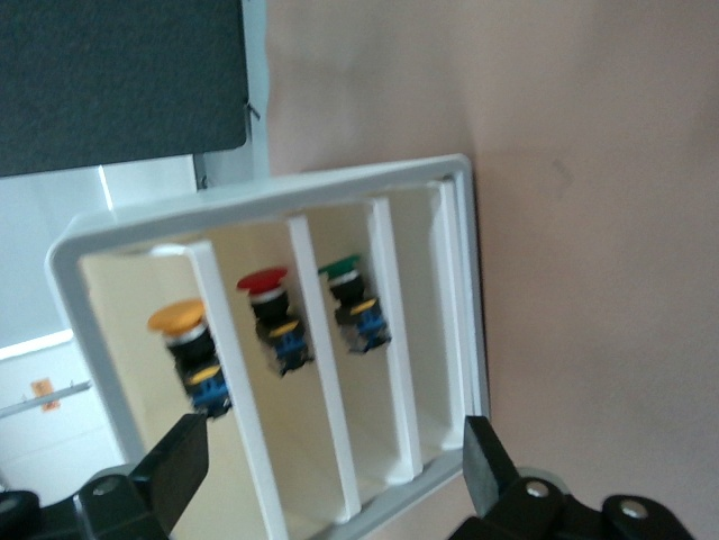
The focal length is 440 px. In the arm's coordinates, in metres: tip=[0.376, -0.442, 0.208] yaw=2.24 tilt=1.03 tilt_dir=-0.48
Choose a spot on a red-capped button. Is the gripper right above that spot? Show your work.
Red-capped button: pixel (270, 320)
Spot straight below the gripper: (629, 288)
Offset right in the picture ≈ -0.169 m
Offset up in the picture ≈ -0.044 m
Picture right, in the arm's axes = (cos(yaw), sin(yaw)) = (cos(2.24), sin(2.24)) = (-0.620, 0.784)
Picture up, in the arm's axes = (-sin(yaw), cos(yaw)) = (-0.784, -0.620)
Move = offset right × picture right + offset up × picture up = -0.169 × (-0.620, 0.784) + (-0.044) × (-0.784, -0.620) = (0.139, -0.105) m
New position = tip + move = (0.376, -0.442) + (0.139, -0.105) = (0.515, -0.547) m
Length of the move = √(0.139² + (-0.105)²) = 0.174 m
Lined up (within 0.02 m)? 0.174 ≥ 0.02, so no
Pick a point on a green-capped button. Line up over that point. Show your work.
Green-capped button: pixel (352, 305)
Spot straight below the gripper: (629, 288)
Offset right in the picture ≈ -0.154 m
Offset up in the picture ≈ -0.046 m
Picture right, in the arm's axes = (cos(yaw), sin(yaw)) = (cos(2.24), sin(2.24)) = (-0.620, 0.784)
Picture up, in the arm's axes = (-sin(yaw), cos(yaw)) = (-0.784, -0.620)
Move = offset right × picture right + offset up × picture up = -0.154 × (-0.620, 0.784) + (-0.046) × (-0.784, -0.620) = (0.132, -0.092) m
New position = tip + move = (0.376, -0.442) + (0.132, -0.092) = (0.508, -0.534) m
Length of the move = √(0.132² + (-0.092)²) = 0.161 m
Lined up before the move (within 0.02 m)? 0.161 ≥ 0.02, so no
